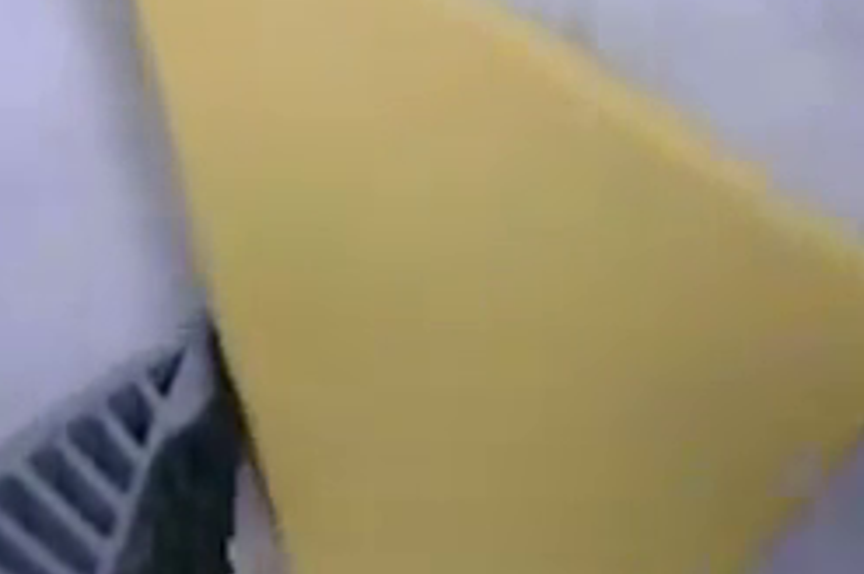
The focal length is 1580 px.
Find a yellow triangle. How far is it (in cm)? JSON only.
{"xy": [554, 365], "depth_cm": 12.0}
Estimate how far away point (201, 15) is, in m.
0.115
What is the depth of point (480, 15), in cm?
11.5
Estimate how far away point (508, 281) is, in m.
0.119
